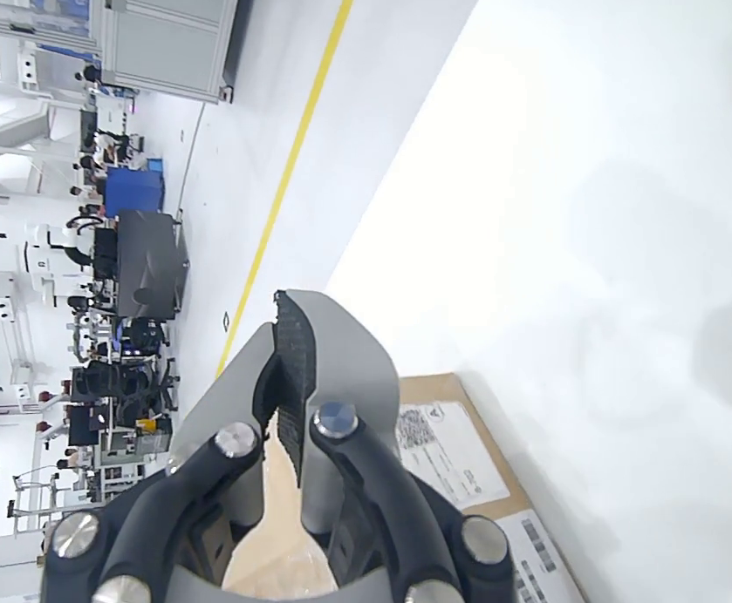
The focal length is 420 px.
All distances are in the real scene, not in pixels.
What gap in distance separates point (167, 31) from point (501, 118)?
2.975 meters

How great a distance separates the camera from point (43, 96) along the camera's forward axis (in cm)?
494.0

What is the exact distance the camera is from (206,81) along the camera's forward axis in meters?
2.744

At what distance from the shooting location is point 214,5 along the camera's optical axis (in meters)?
2.496

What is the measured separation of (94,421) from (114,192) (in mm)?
2517

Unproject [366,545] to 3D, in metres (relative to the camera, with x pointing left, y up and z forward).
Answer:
(0.000, -0.043, 0.071)

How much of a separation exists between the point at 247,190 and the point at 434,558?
9.170 feet

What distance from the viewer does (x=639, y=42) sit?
0.251 meters

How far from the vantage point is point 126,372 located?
419.6 centimetres

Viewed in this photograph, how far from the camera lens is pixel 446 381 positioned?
0.355 metres

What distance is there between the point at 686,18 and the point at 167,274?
13.188 feet

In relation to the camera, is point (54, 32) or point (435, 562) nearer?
point (435, 562)

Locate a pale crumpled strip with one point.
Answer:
(274, 525)

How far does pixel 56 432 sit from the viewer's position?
15.716 ft

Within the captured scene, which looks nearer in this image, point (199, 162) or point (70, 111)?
point (199, 162)

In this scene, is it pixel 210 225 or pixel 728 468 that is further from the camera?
pixel 210 225

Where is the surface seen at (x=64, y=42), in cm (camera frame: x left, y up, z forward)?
(171.9, 151.0, 211.4)

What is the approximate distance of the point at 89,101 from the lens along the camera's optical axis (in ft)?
16.611
